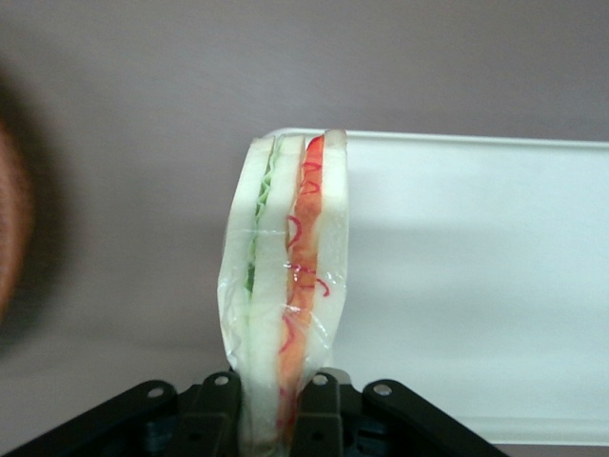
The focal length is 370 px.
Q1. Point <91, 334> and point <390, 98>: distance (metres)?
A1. Approximately 0.313 metres

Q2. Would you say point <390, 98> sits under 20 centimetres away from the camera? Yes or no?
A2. No

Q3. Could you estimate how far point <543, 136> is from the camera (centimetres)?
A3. Approximately 28.8 centimetres

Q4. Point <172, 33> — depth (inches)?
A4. Approximately 10.6 inches

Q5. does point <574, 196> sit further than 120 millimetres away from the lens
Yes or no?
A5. Yes

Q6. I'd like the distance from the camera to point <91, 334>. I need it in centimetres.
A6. Approximately 31.3 centimetres

